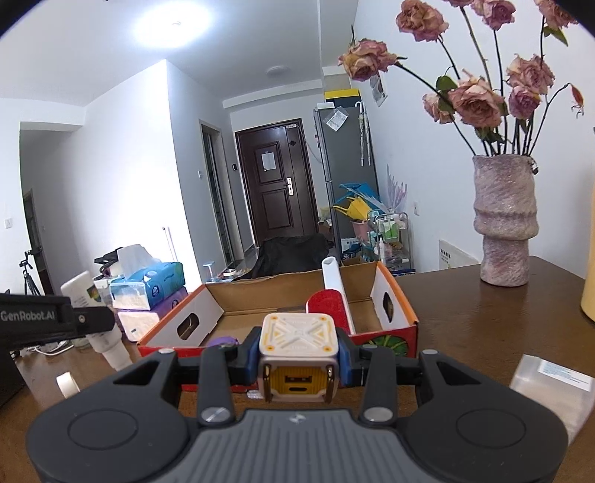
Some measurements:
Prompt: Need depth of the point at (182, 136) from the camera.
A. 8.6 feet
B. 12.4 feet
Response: A

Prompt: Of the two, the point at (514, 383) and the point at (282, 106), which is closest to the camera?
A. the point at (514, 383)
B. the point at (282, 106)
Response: A

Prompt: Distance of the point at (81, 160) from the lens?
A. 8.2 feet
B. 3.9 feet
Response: A

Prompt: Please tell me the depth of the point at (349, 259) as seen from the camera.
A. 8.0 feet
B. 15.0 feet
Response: A

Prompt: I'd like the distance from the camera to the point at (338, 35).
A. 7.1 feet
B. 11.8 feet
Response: A

